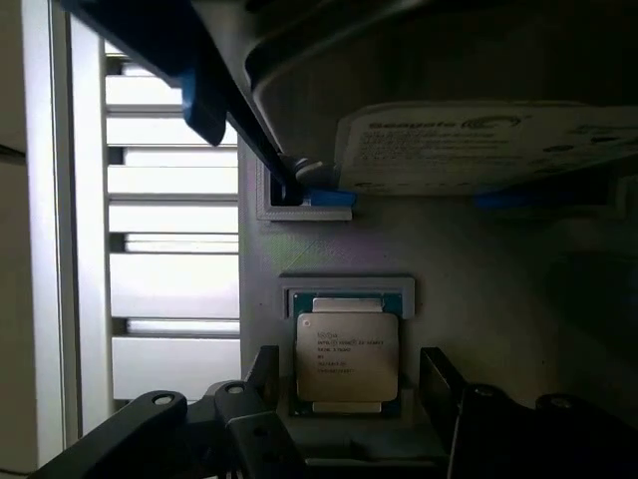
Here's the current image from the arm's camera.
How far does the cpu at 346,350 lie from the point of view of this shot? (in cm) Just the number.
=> 15.9
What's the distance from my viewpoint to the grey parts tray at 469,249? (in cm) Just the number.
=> 16.9
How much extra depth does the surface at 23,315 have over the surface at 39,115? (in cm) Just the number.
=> 7.5
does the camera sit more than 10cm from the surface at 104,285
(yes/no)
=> Yes
